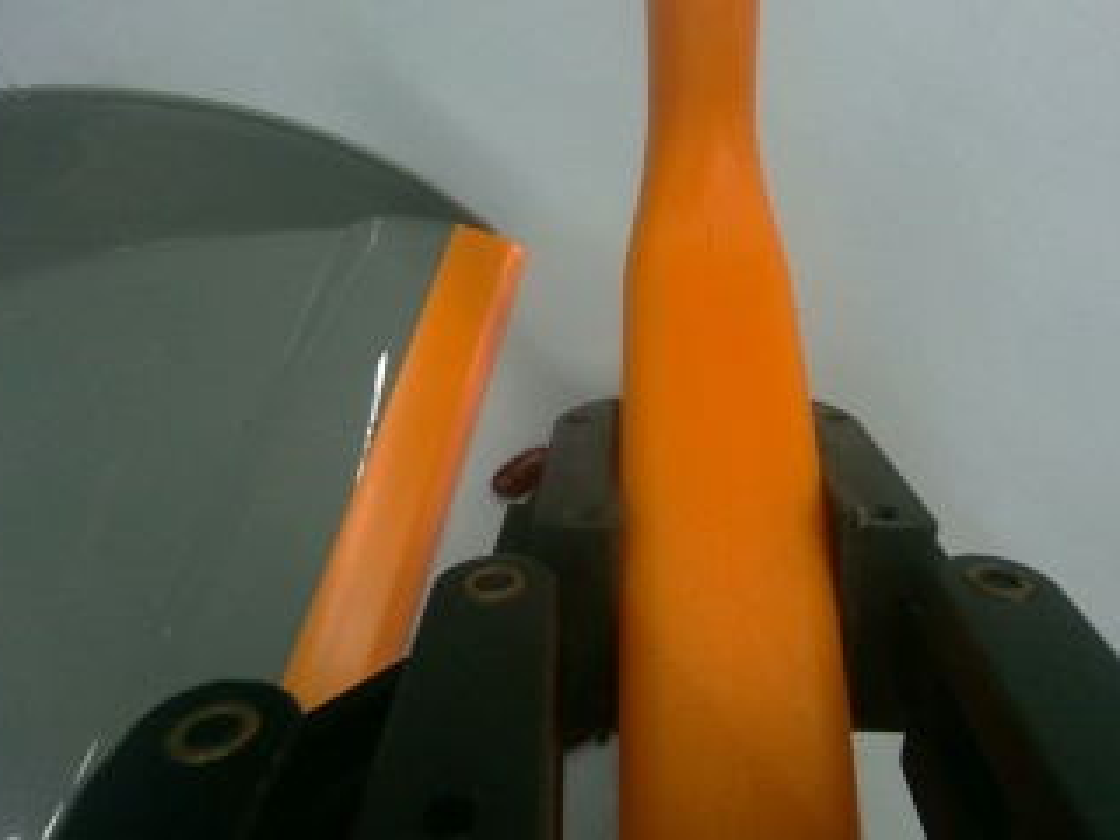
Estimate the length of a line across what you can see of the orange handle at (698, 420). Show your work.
Physical span ≈ 2.3 cm
Endpoints: (621, 420), (813, 420)
Span in pixels = 813 − 621 = 192 px
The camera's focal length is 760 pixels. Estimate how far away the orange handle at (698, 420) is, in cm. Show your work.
Depth = focal length × physical span / span in pixels = 760 × 2.3 / 192 = 9.1 cm
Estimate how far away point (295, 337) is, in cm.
16.5
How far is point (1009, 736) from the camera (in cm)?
5.5
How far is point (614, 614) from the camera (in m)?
0.079
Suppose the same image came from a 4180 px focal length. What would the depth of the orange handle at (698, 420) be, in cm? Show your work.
Depth = focal length × physical span / span in pixels = 4180 × 2.3 / 192 = 50.1 cm
